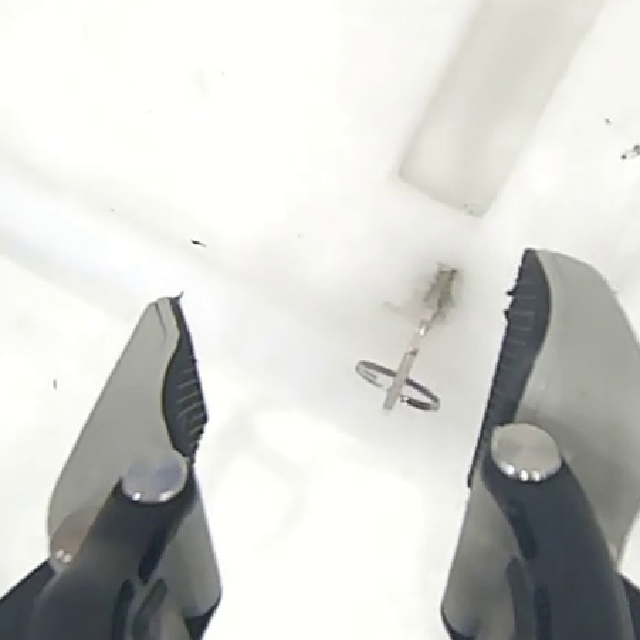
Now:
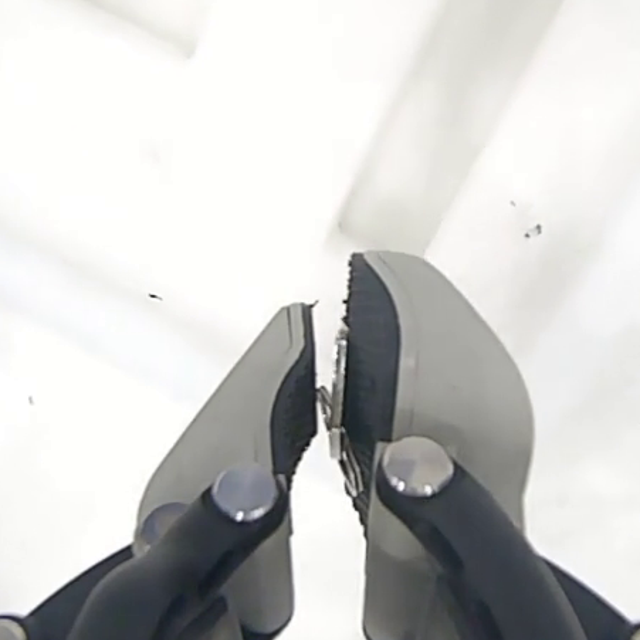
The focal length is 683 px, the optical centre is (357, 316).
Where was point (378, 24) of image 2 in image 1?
out of view
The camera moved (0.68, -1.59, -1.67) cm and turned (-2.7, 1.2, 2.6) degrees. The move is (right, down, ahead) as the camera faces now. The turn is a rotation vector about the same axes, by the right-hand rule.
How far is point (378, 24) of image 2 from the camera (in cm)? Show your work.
Match in image 1: out of view, so can't triangulate
Estimated depth ~ 14.8 cm
